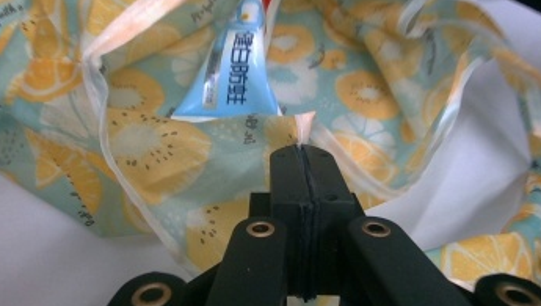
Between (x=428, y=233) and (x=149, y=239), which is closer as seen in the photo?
(x=149, y=239)

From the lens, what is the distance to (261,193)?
0.312 feet

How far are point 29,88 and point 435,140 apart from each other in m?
0.223

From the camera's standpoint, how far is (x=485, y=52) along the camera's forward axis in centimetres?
21.1

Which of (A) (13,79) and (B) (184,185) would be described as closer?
(B) (184,185)

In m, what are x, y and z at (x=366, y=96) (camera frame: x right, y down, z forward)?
(0.064, -0.038, 0.227)

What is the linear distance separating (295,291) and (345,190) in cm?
2.8

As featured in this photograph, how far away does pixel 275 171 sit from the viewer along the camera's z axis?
0.098 meters

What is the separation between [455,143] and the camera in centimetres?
21.6

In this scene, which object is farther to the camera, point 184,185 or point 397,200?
point 397,200

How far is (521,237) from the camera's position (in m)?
0.173

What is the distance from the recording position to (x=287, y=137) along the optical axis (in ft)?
0.447

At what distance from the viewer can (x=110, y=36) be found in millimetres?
175

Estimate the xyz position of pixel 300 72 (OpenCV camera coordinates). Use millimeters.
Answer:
(20, -53, 226)

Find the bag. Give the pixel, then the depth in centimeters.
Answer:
[171, 145], 13.1 centimeters

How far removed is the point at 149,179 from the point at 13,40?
0.438 feet

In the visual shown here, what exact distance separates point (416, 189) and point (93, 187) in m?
0.168

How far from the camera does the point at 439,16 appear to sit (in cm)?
21.7
